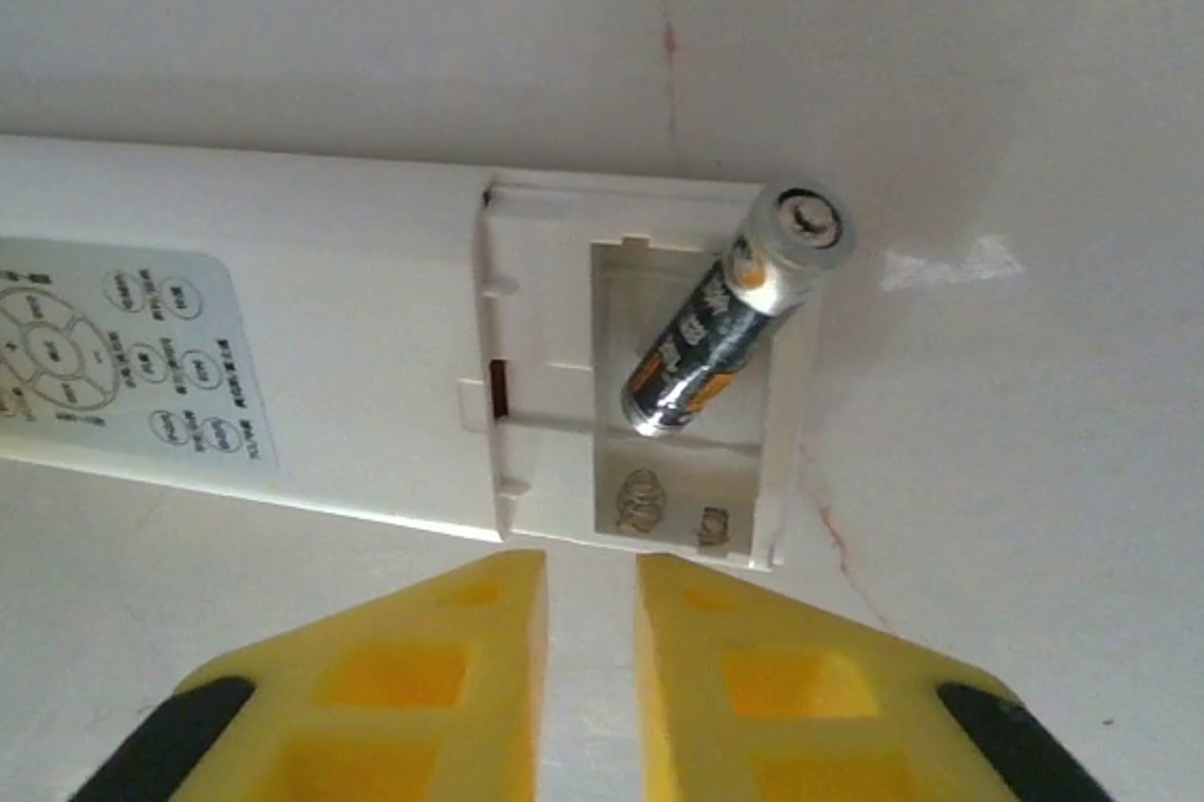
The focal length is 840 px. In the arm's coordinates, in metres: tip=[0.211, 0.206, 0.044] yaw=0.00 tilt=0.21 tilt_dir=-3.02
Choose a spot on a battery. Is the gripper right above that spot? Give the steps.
Battery: pixel (794, 237)
Where the gripper would land: (622, 480)
Error right in the picture ≈ 0.017 m
Error up in the picture ≈ 0.038 m
Picture right, in the arm's axes = (cos(yaw), sin(yaw)) = (cos(0.00), sin(0.00)) = (1.000, 0.000)
Picture up, in the arm's axes = (-sin(yaw), cos(yaw)) = (0.000, 1.000)
Move = error right · picture right + error up · picture up = 0.017 · (1.000, 0.000) + 0.038 · (0.000, 1.000) = (0.017, 0.038) m
Goal = tip + move = (0.211, 0.206) + (0.017, 0.038) = (0.228, 0.244) m
Distance to move = √(0.017² + 0.038²) = 0.042 m
Lined up (within 0.02 m)? 0.042 ≥ 0.02, so no
